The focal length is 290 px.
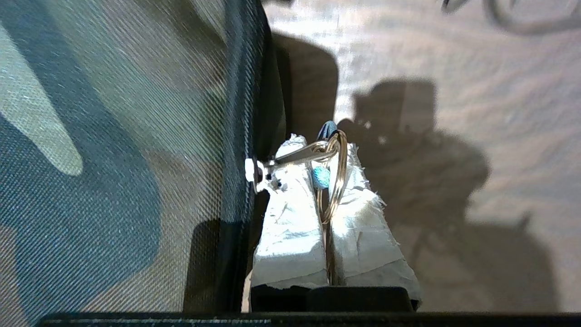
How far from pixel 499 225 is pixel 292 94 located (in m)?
0.21

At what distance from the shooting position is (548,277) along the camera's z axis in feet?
0.81

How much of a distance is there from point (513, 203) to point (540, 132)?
61mm

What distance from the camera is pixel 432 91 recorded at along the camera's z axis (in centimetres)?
23.7

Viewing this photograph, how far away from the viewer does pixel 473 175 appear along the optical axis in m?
0.24

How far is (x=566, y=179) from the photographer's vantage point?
0.764ft

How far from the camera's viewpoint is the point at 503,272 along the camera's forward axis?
25.1cm

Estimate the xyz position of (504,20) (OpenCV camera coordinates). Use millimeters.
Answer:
(163, -111, 221)

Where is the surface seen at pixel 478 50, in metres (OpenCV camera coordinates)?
(0.147, -0.091, 0.227)

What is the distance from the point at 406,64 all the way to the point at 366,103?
1.71 inches

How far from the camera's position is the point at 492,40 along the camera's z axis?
0.23 m

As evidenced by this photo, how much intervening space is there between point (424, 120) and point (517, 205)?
4.13 inches

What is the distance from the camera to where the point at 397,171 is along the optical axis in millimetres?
251

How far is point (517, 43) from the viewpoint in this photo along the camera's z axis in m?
0.22

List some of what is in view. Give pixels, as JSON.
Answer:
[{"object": "zipper ring", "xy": [333, 177]}]
